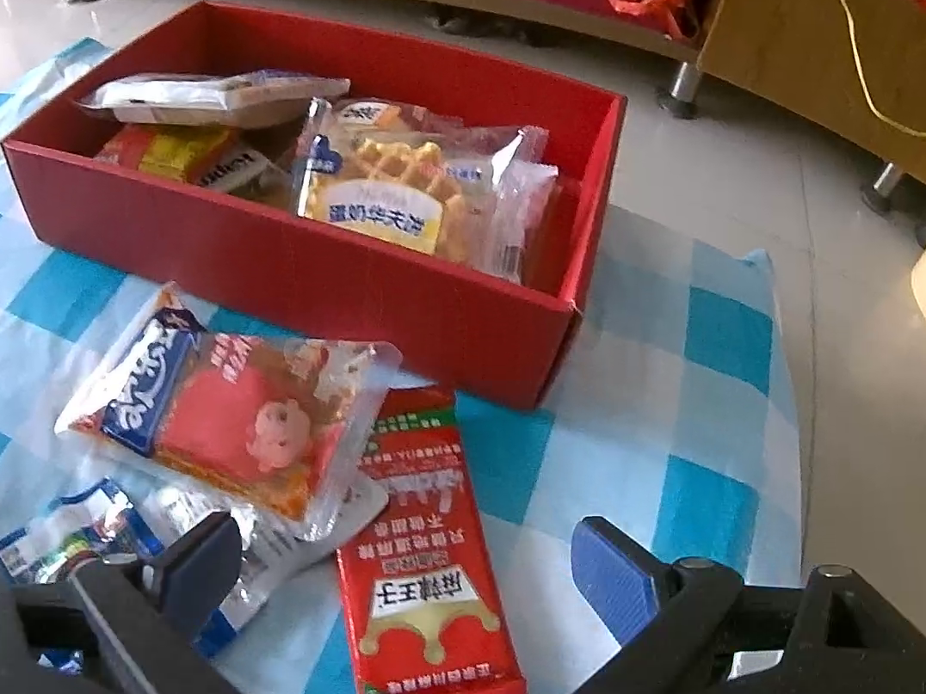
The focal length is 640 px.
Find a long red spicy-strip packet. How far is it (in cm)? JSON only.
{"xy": [421, 599], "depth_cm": 22.4}
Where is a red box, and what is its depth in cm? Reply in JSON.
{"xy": [487, 335], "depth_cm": 24.4}
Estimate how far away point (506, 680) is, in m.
0.211
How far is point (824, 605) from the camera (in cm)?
7.0
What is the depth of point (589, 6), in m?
0.752
